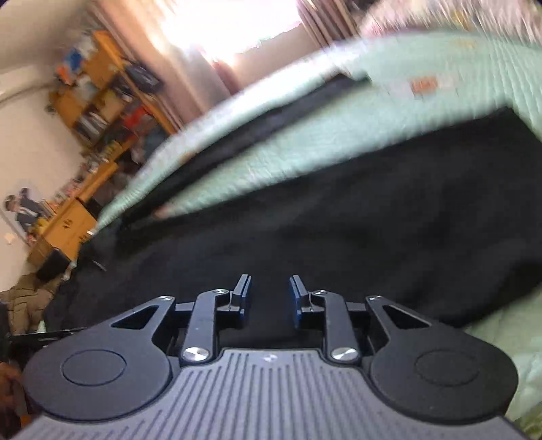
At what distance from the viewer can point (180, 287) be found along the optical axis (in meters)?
0.24

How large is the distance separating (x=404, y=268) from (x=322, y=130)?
27.1 centimetres

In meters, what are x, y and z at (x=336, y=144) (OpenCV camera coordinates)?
(0.082, -0.094, 0.295)

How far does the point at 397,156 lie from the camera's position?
7.89 inches

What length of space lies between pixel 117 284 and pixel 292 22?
261.5 cm

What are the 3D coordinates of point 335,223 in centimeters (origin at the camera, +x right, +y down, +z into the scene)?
(5.0, 0.2, 19.4)

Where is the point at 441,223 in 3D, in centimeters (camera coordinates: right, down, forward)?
(11.5, 0.2, 14.2)

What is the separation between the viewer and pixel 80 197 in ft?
4.82

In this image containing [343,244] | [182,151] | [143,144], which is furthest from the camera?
[143,144]

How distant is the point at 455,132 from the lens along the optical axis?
0.18 metres

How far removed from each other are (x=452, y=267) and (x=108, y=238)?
2.287 feet

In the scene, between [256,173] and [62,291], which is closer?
[256,173]

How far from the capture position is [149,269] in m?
0.30

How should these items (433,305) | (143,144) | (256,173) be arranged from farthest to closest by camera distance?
1. (143,144)
2. (256,173)
3. (433,305)

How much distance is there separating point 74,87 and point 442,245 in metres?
3.04

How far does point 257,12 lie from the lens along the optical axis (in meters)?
1.84

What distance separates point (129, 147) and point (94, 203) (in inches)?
27.39

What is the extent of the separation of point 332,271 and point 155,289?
0.20 m

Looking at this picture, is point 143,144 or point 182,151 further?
point 143,144

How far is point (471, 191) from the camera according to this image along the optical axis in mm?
139

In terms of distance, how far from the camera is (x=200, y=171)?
1.613ft

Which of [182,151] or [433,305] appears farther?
[182,151]

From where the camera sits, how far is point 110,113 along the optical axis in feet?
6.63
